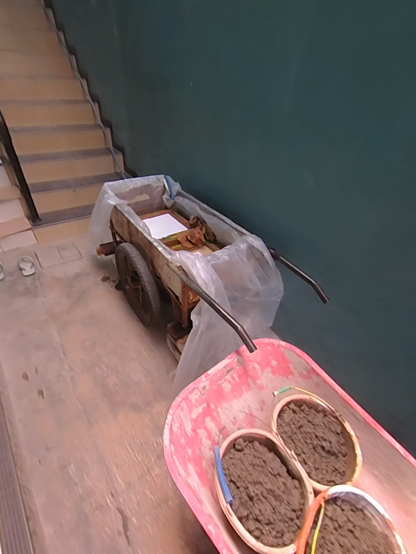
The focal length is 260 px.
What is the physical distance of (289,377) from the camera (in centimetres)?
110.8

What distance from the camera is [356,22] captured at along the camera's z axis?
830 mm

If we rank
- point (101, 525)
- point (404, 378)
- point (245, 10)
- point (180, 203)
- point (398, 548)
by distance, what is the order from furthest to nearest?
point (180, 203) > point (245, 10) > point (404, 378) > point (101, 525) > point (398, 548)

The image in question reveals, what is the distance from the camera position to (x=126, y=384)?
149.9 centimetres

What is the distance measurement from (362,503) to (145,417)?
3.263 ft

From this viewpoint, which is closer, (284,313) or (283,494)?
(283,494)

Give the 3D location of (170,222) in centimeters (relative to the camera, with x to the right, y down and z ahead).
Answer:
(-27.1, -39.7, 192.7)

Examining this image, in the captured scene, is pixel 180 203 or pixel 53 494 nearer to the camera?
pixel 53 494

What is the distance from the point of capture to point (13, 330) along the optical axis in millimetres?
1728

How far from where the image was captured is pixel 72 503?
109.8cm

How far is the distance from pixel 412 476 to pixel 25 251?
290.3 cm

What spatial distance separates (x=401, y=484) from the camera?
87.0 cm

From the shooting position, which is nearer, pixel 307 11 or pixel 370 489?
pixel 370 489

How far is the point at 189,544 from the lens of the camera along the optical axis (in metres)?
1.04

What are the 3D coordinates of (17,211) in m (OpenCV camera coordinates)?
(-1.712, -0.590, 2.385)

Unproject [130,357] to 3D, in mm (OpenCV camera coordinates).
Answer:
(-480, 502, 1637)

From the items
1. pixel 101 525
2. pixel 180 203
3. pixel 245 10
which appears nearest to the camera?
pixel 101 525

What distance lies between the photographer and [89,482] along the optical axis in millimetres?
1162

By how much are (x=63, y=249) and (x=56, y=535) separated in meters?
2.05

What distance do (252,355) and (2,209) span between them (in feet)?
8.23

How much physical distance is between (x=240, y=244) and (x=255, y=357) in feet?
2.03

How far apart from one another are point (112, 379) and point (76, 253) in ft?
4.54

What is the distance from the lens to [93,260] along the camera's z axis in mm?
2379
